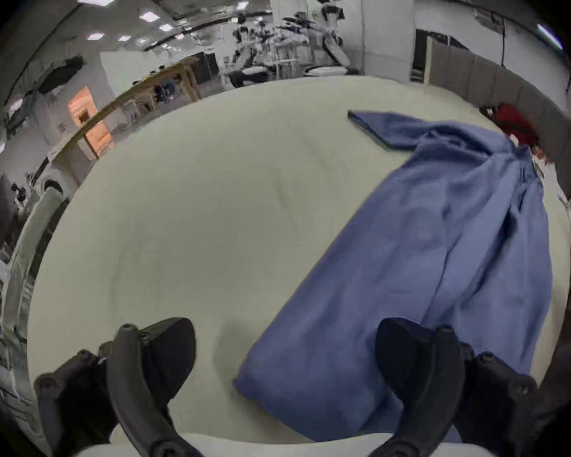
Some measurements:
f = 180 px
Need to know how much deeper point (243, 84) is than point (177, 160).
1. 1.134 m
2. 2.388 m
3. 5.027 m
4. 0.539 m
2

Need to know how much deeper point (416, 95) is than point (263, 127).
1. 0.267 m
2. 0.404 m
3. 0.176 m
3

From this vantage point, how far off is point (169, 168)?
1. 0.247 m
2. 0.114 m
1

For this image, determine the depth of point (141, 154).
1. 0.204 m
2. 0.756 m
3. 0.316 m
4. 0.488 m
3

